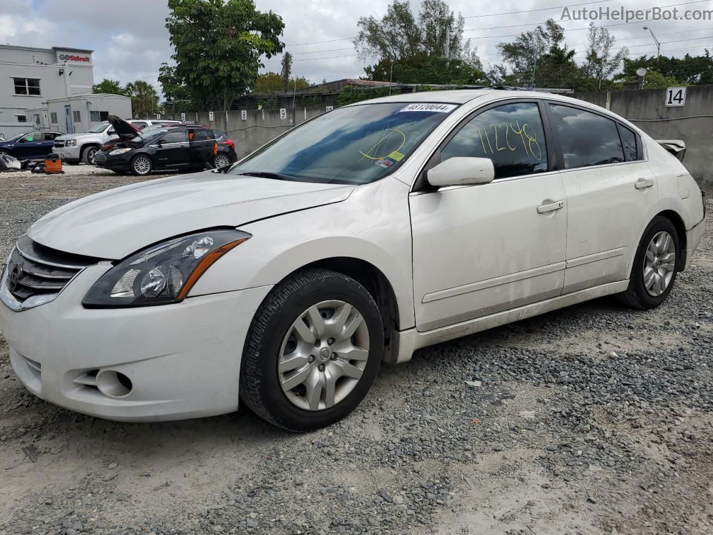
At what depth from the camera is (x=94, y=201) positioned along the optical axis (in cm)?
348

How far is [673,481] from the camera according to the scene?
2687mm

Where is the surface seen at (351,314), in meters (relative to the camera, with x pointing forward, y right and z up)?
(3.07, -0.02, -0.21)

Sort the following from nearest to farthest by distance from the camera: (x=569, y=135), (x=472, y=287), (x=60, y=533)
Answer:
1. (x=60, y=533)
2. (x=472, y=287)
3. (x=569, y=135)

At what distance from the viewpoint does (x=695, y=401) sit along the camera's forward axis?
3396 millimetres

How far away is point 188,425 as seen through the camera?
3213 mm

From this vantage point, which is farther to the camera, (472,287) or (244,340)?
(472,287)

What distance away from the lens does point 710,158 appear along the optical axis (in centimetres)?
1280

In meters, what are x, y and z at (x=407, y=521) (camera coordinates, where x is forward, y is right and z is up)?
(2.46, 0.19, -0.93)

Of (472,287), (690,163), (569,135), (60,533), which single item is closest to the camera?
(60,533)

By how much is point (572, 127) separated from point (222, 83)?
113ft

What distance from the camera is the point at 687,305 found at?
5.06m

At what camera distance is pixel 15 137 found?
80.1 feet

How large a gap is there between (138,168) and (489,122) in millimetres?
16380

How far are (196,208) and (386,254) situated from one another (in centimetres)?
90

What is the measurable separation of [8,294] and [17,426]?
648 mm

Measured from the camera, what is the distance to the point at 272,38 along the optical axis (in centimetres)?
3811

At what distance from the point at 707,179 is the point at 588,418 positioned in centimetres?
1150

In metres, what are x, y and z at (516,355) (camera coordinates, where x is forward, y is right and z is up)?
(4.07, 0.97, -0.54)

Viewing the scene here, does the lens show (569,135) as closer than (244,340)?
No

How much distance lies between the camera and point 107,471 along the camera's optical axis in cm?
282

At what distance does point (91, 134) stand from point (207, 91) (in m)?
14.0
